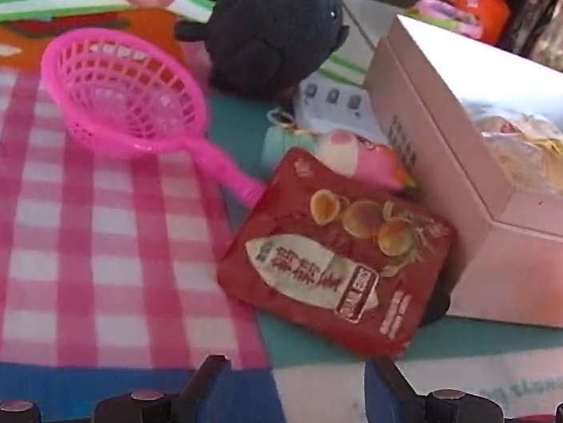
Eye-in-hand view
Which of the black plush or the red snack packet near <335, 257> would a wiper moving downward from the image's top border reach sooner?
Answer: the black plush
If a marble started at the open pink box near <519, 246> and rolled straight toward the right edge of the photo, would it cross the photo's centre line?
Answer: no
